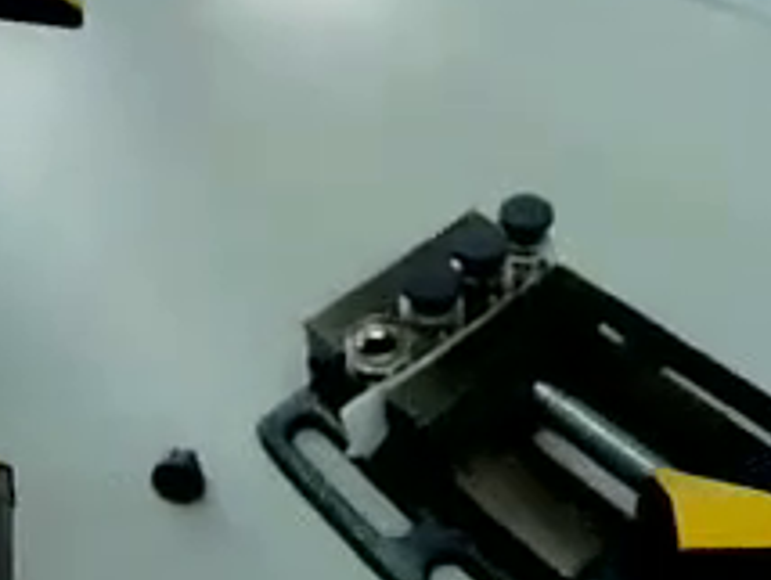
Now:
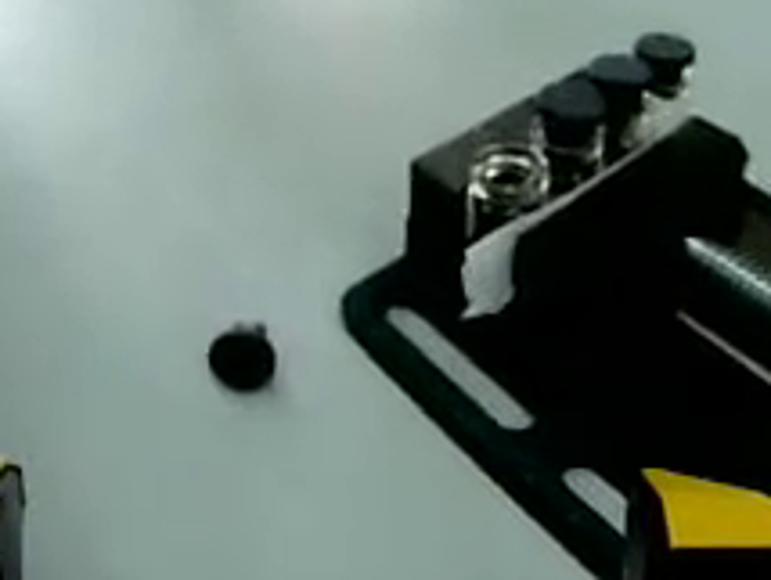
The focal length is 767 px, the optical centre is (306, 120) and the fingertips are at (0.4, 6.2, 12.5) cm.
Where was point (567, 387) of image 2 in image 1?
[442, 499]
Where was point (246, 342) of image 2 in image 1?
[180, 470]
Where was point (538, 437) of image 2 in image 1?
[417, 542]
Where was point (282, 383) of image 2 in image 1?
[213, 499]
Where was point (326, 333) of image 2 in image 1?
[247, 454]
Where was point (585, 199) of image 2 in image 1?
[449, 355]
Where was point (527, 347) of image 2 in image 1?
[406, 470]
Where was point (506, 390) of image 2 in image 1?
[392, 502]
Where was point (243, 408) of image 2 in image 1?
[182, 520]
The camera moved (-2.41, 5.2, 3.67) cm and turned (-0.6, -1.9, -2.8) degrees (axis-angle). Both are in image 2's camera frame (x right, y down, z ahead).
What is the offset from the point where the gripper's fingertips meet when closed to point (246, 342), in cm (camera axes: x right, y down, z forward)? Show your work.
Match in image 1: (180, 470)
Lens distortion: too large to triangulate
Depth ~ 20.4 cm
Right of the camera ~ -1.7 cm
Down from the camera ~ 6.1 cm
From the fingertips = (right, down, depth) - fingertips = (-1.7, 6.1, 20.4) - (0.4, 6.2, 12.5) = (-2.1, -0.1, 7.9) cm
Between the fingers? no
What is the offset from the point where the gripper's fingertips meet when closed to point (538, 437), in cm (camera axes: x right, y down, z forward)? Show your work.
Match in image 1: (417, 542)
Lens distortion: too large to triangulate
Depth ~ 17.3 cm
Right of the camera ~ 5.8 cm
Down from the camera ~ 7.9 cm
From the fingertips = (right, down, depth) - fingertips = (5.8, 7.9, 17.3) - (0.4, 6.2, 12.5) = (5.4, 1.7, 4.8) cm
Between the fingers? no
